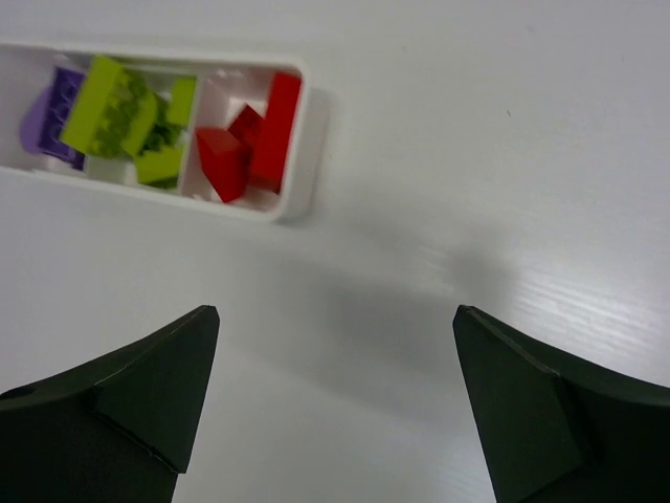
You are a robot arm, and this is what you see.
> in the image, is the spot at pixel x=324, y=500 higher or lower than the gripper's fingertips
lower
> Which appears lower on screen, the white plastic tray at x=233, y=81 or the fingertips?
the fingertips
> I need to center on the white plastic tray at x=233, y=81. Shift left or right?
left
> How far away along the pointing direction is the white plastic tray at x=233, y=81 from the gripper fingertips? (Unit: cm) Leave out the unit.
18.9
